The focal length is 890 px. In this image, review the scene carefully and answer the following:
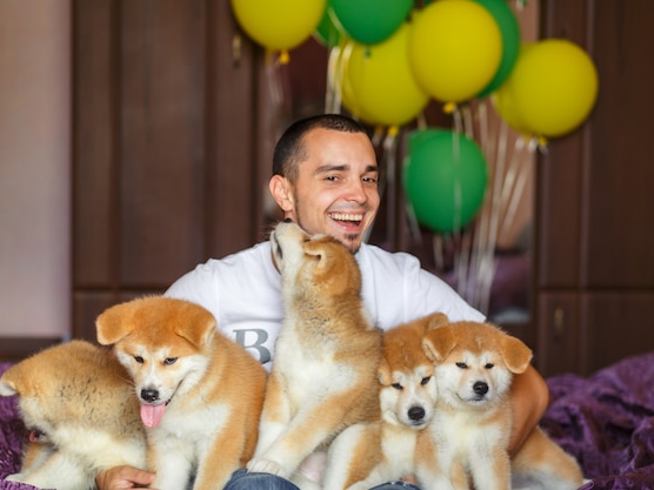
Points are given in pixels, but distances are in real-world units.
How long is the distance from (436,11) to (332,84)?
70 cm

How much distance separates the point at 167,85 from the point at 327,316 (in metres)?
2.36

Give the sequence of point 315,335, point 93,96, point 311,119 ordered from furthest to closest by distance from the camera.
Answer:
point 93,96, point 311,119, point 315,335

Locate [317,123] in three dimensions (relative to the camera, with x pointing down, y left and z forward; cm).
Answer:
(-32, 3, 235)

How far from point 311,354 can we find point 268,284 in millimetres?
480

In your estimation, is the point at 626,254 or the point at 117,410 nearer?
the point at 117,410

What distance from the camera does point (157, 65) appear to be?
13.1ft

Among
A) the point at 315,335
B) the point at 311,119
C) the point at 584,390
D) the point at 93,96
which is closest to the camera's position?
the point at 315,335

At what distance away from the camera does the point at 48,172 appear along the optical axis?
4211 mm

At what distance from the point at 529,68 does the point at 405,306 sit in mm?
1854

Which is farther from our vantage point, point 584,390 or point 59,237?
point 59,237

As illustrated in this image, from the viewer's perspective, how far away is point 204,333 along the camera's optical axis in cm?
181

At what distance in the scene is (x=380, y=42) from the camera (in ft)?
11.9

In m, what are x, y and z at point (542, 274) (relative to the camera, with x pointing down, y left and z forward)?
(0.15, -1.07, 4.43)

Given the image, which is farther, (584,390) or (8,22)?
(8,22)

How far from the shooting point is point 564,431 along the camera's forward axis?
2855 millimetres

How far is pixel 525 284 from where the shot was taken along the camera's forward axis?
442 centimetres

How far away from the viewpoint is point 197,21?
4.00 metres

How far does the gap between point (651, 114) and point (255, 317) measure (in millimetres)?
2992

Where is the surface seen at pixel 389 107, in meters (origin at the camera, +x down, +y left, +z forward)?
(-0.57, -0.26, 3.69)

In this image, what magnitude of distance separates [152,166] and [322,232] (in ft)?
6.30

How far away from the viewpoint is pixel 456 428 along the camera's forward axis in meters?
1.95

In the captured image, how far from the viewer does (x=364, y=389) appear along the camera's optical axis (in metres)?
1.91
